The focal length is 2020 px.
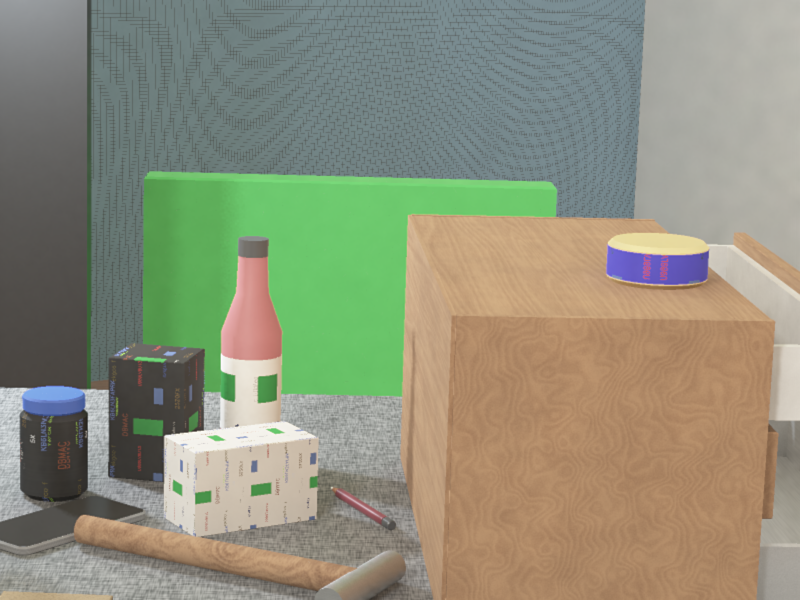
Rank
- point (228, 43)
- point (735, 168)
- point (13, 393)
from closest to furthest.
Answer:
point (13, 393)
point (228, 43)
point (735, 168)

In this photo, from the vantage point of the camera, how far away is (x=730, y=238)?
536.4 cm

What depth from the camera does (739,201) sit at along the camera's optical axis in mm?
5322

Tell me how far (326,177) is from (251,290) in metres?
1.82

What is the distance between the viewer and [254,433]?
72.59 inches

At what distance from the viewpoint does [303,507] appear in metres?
1.84

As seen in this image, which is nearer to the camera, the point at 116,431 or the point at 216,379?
the point at 116,431

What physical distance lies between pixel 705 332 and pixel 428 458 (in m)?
0.30

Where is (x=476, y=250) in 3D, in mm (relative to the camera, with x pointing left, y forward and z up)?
(-69, 1828, 45)

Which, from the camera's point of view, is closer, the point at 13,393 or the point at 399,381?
the point at 13,393

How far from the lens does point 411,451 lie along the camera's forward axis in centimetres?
191.9

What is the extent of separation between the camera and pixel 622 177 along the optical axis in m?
5.66

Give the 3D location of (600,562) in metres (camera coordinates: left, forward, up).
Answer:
(-0.157, 1.580, -0.206)

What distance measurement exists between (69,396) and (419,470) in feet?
1.10

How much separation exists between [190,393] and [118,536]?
0.833 feet

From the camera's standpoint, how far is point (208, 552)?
1.69 meters

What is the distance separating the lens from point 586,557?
5.178 ft

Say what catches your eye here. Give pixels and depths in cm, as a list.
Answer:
- jar (53,444): 186.5 cm
- phone (60,524): 178.9 cm
